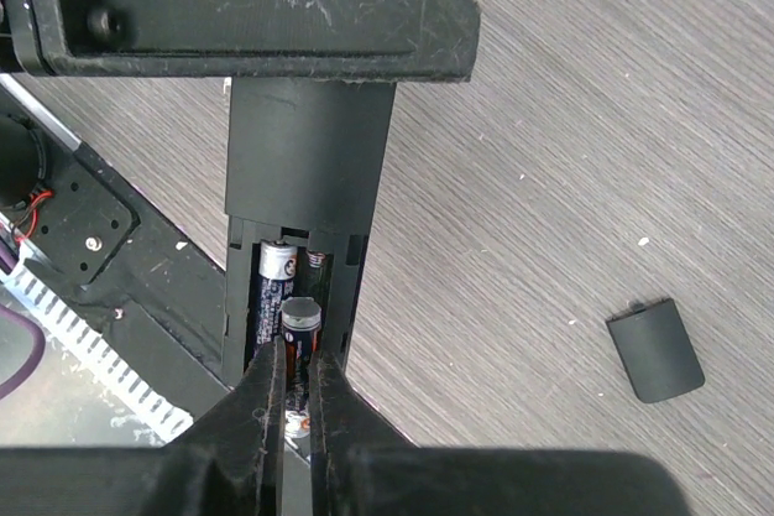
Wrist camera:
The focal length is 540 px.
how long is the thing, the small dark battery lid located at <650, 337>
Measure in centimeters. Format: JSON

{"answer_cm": 5.8}

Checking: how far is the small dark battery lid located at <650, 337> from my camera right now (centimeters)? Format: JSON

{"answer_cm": 31.6}

